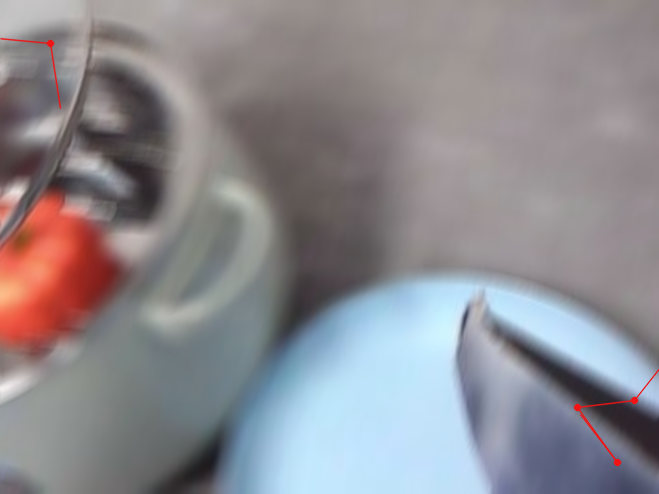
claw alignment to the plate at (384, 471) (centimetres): right by 8 and down by 20
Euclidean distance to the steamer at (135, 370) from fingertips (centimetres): 25
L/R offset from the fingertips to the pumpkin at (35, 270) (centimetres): left by 8
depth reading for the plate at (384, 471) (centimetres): 40
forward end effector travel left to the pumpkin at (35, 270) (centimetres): 27
